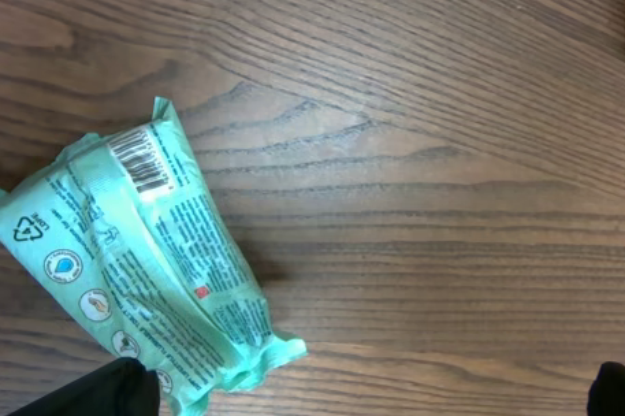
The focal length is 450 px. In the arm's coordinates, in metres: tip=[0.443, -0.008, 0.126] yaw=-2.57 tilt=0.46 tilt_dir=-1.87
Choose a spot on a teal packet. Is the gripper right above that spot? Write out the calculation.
Teal packet: at (107, 225)
Going straight down, the gripper lands at: (263, 254)
Gap right in the picture ≈ -0.062 m
Gap up in the picture ≈ 0.022 m
Picture right, in the arm's axes = (cos(yaw), sin(yaw)) = (cos(-2.57), sin(-2.57)) = (-0.841, -0.541)
Picture up, in the arm's axes = (-sin(yaw), cos(yaw)) = (0.541, -0.841)
Move = gap right · picture right + gap up · picture up = -0.062 · (-0.841, -0.541) + 0.022 · (0.541, -0.841) = (0.064, 0.015) m
New position = tip + move = (0.443, -0.008) + (0.064, 0.015) = (0.507, 0.007) m
Length of the move = √(0.064² + 0.015²) = 0.066 m
Lined up (within 0.02 m)? 0.066 ≥ 0.02, so no
